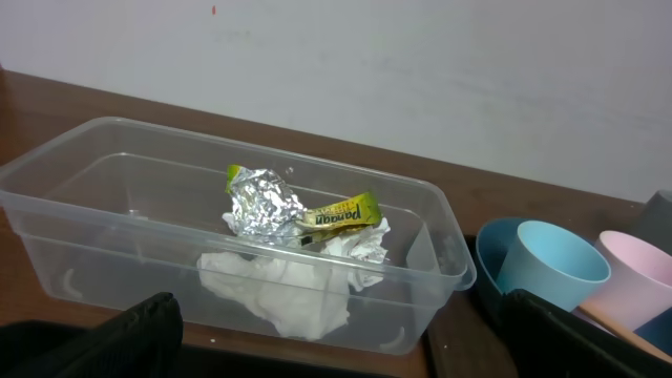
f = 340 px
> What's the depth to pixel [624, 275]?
Approx. 11.4 inches
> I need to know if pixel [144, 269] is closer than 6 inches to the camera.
No
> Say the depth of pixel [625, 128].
Approx. 23.2 inches
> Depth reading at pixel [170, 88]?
Approx. 22.2 inches
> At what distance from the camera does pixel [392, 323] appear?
Approx. 9.8 inches
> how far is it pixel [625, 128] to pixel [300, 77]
Approx. 22.4 inches
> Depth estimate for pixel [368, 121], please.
Approx. 23.1 inches
